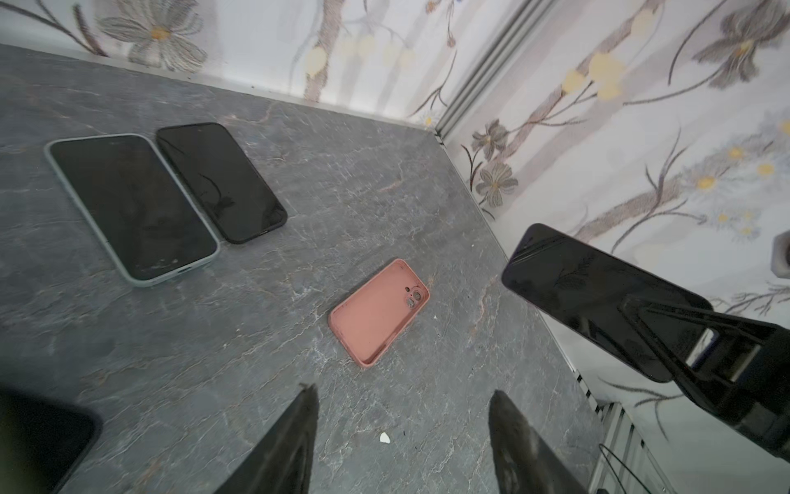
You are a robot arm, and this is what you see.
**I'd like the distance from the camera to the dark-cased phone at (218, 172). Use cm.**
31.7 centimetres.

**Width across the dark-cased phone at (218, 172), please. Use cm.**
7.7 centimetres.

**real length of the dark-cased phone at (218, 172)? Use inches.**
6.0 inches.

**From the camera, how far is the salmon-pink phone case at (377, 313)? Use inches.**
14.0 inches.

